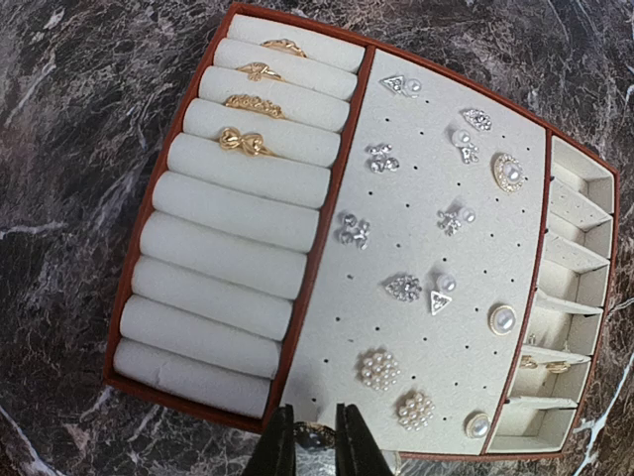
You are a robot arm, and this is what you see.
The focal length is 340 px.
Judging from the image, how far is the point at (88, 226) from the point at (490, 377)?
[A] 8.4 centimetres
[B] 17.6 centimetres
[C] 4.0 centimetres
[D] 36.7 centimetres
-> [B] 17.6 centimetres
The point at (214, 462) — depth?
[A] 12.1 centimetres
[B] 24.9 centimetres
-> [A] 12.1 centimetres
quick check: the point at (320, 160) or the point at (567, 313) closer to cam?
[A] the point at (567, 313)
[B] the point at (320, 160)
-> [B] the point at (320, 160)
